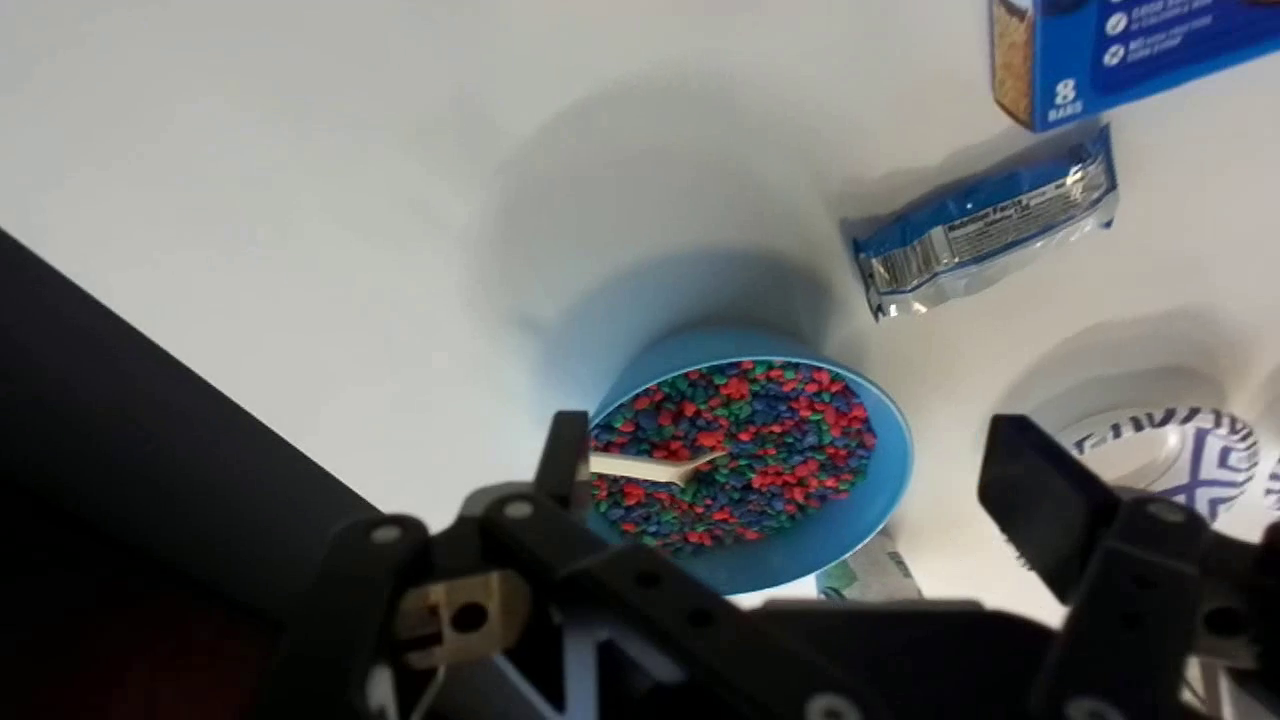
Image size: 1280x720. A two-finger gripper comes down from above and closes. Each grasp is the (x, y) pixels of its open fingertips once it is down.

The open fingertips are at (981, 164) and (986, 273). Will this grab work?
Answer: Yes

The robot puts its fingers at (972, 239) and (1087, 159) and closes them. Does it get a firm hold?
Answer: No

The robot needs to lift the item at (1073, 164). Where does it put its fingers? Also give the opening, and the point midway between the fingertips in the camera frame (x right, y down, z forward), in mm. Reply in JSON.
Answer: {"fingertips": [[1025, 272], [1026, 121]], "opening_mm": 82, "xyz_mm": [175, -73, 337]}

